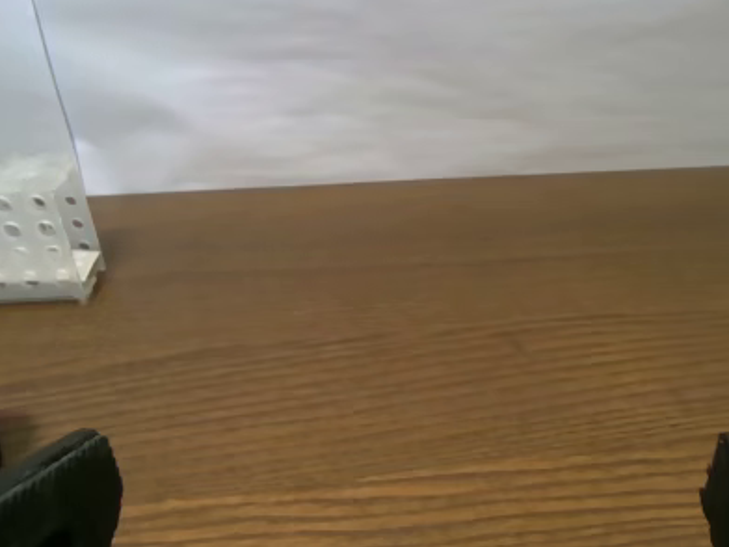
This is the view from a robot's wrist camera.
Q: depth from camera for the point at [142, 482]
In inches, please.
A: 12.5 in
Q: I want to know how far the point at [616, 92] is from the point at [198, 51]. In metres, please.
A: 0.413 m
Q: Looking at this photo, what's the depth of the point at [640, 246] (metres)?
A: 0.521 m
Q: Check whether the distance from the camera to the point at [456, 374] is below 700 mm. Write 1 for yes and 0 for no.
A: 1
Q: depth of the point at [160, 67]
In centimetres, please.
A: 56.4 cm
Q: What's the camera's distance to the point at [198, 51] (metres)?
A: 0.559 m
